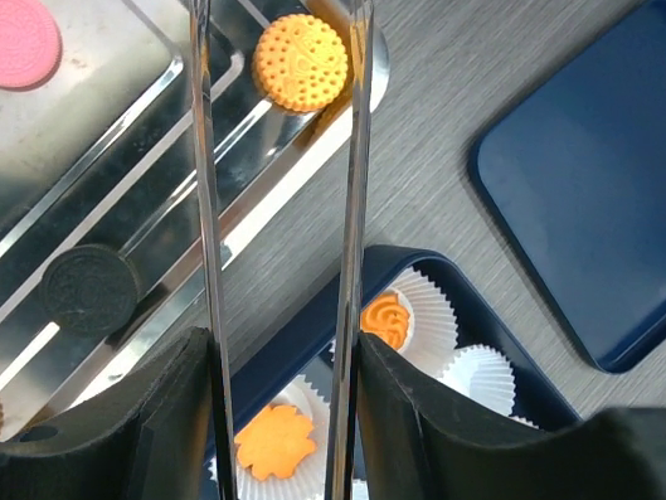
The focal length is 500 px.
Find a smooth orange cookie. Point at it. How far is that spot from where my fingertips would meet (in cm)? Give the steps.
Where the fingertips would meet: pixel (282, 340), depth ≈ 14.9 cm
Smooth orange cookie: pixel (273, 443), depth ≈ 26.6 cm
Ahead = object depth - fingertip depth = 26.6 - 14.9 = 11.7 cm
Right of the fingertips ≈ -0.7 cm
Down from the fingertips ≈ 7.0 cm
Distance = √(ahead² + right² + down²) = √(11.7² + (-0.7)² + 7.0²) = 13.7 cm
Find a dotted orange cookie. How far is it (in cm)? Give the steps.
Location: (301, 57)
Edge pixels: (258, 41), (344, 84)
Size in the image = √((344 - 258)² + (84 - 41)²) = 96 px
Physical size ≈ 4.9 cm
Distance from the camera = focal length · physical size / size in the image = 500 · 4.9 / 96 = 25.5 cm
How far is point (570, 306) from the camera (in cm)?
31.5
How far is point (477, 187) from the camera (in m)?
0.291
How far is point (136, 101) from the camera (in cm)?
24.8
